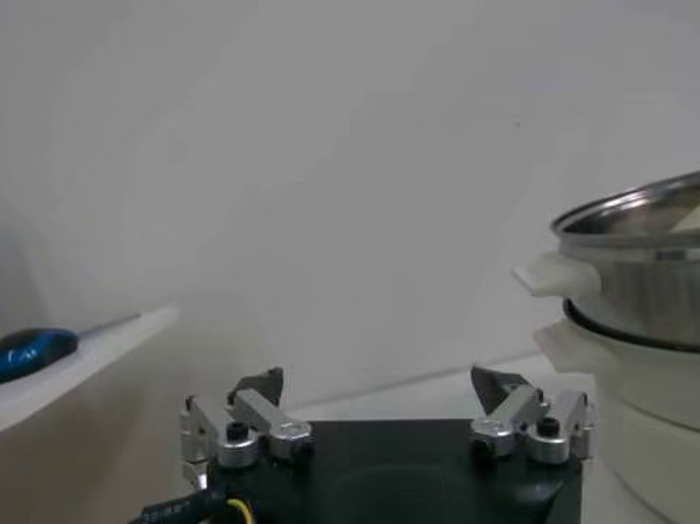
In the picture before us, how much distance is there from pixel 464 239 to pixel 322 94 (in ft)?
0.958

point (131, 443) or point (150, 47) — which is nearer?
point (150, 47)

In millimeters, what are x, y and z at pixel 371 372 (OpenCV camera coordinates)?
(33, 171, 726)

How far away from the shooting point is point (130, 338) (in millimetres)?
516

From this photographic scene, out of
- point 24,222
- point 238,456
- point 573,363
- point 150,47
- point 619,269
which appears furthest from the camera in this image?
point 24,222

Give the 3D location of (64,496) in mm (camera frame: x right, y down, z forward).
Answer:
(-508, 417, 822)

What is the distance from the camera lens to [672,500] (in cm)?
31.5

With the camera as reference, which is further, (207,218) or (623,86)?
(207,218)

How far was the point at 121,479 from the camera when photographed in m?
0.803

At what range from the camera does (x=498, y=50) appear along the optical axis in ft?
2.103

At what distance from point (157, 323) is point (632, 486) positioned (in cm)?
51.9

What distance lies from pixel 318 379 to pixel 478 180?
1.264 feet

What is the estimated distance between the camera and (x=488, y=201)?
66.9 cm

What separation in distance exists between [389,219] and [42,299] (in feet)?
1.949

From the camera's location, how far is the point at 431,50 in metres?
0.653

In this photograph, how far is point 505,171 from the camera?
2.167 feet

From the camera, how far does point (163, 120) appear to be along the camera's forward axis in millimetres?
717

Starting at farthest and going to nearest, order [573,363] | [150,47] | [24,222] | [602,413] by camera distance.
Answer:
[24,222] > [150,47] > [602,413] > [573,363]

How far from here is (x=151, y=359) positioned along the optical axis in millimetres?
768

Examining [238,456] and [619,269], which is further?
[619,269]

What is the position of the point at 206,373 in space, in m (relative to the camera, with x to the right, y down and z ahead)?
(-0.234, 0.181, 0.759)

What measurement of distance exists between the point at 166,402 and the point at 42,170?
427 millimetres

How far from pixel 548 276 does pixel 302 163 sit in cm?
44.3
